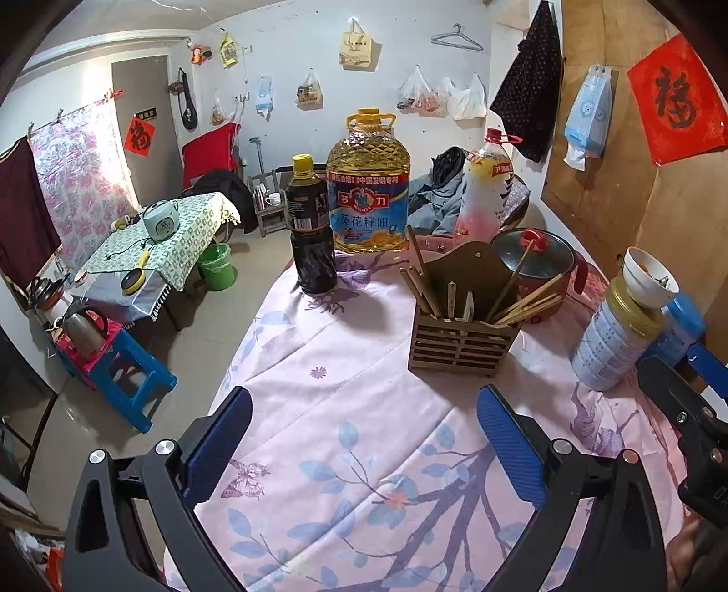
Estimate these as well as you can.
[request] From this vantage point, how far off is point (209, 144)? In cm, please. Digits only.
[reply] 202.2
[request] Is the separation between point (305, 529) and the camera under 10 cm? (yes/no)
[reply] no
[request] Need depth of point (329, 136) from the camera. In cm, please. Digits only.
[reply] 217.6
